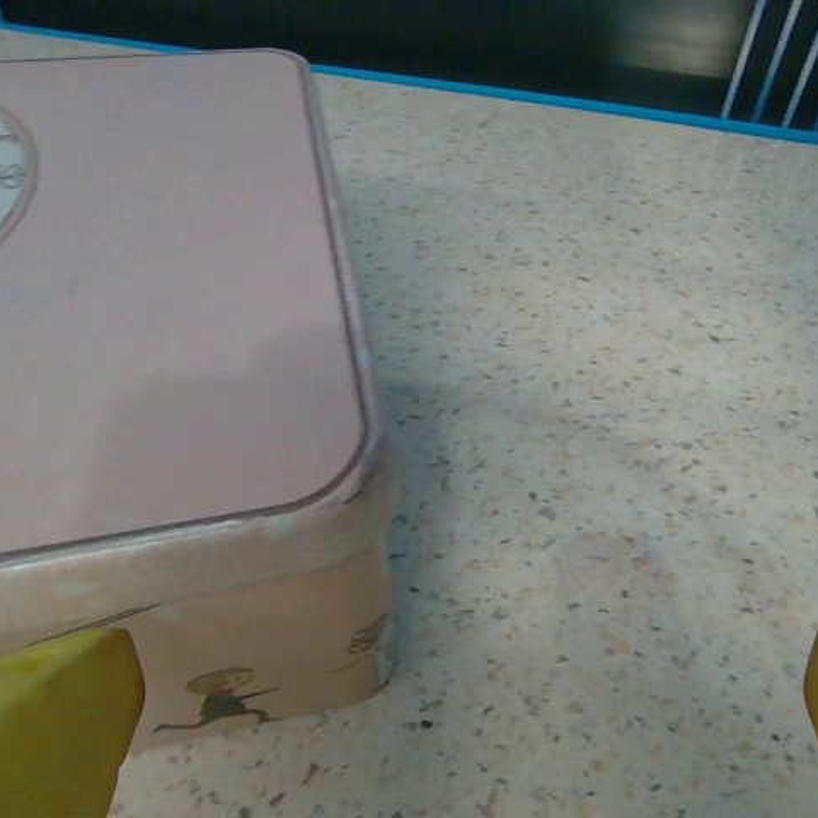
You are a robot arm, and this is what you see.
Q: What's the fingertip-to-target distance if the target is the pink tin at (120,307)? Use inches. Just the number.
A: 3.6
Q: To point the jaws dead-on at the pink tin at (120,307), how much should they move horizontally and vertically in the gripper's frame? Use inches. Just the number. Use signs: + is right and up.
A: (-2.6, 1.4)
